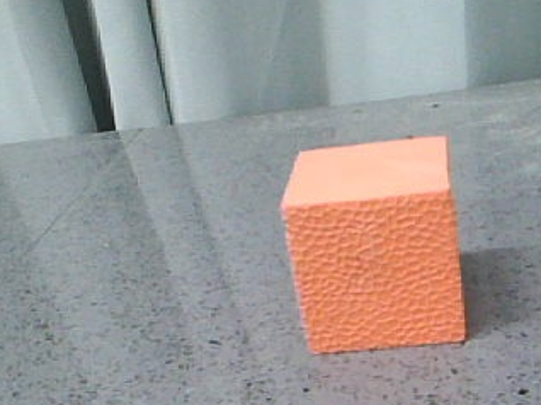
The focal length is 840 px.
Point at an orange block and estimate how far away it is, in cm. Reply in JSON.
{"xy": [371, 266], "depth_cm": 29.3}
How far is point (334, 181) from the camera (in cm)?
30.1
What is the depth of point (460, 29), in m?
0.617
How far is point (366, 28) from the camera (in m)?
0.621
